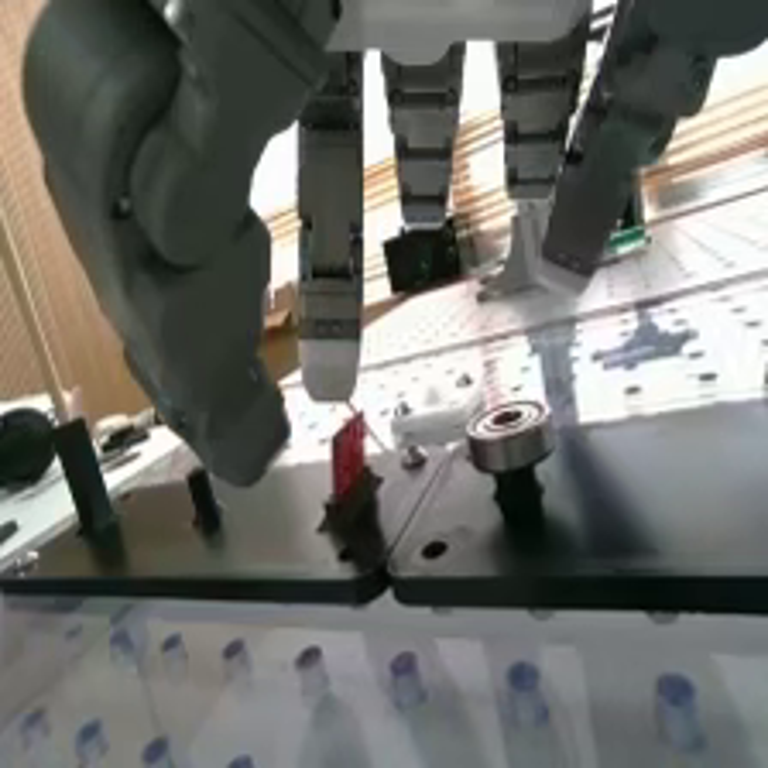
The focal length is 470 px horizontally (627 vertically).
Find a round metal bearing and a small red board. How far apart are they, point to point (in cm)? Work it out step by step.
Round metal bearing: pixel (519, 437), depth ≈ 11.9 cm
Small red board: pixel (348, 454), depth ≈ 15.8 cm
Gap across the image ≈ 4.7 cm
Depth gap = 15.8 - 11.9 = 3.9 cm
Total distance = sqrt(gap across the image^2 + depth gap^2) = sqrt(4.7^2 + 3.9^2) = 6.1 cm
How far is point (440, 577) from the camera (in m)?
0.109
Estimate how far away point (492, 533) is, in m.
0.118
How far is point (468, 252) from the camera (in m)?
2.757
